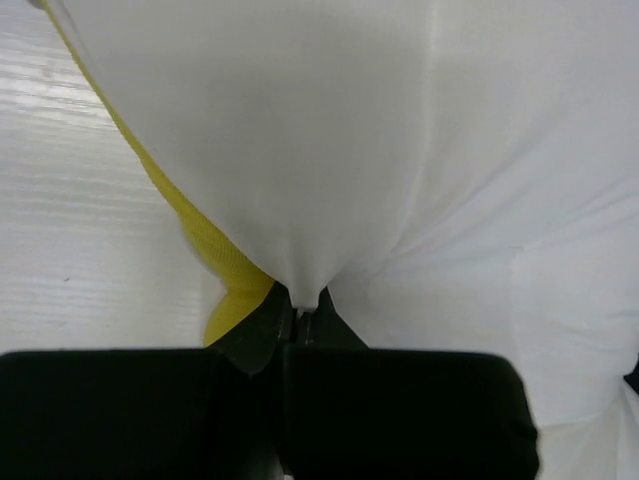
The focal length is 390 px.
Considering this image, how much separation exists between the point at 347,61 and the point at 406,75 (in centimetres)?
2.8

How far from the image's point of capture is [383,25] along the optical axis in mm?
171

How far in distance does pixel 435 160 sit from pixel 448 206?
0.074 feet

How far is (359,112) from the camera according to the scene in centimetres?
17.9

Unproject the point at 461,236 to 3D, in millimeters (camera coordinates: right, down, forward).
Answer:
(71, -3, 195)

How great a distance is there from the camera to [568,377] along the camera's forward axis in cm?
24.0

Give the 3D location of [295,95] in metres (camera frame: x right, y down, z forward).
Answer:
(-0.011, -0.065, 0.174)

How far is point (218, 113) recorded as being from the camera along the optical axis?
0.170 meters

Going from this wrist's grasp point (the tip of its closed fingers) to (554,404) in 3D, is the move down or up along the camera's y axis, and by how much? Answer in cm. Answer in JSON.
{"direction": "down", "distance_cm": 8.6}

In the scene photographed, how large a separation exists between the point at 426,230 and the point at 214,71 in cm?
11.9

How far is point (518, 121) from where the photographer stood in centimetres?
18.6

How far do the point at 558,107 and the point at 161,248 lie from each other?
0.201m

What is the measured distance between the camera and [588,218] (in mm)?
212

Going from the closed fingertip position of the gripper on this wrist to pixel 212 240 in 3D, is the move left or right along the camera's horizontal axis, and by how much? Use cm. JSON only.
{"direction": "left", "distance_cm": 4.3}

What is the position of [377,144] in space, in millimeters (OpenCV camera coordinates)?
(27, -45, 183)

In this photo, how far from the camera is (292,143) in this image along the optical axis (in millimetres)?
178

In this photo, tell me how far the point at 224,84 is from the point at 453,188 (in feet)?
0.373

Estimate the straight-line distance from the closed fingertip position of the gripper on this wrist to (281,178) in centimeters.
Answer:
5.6

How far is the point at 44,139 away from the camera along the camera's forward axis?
0.156 meters

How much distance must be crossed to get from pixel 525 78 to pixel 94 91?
19.2 centimetres

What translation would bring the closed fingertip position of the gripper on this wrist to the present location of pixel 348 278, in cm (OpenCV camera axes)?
(2.0, 0.1, 4.6)

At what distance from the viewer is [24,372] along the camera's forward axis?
0.109 ft
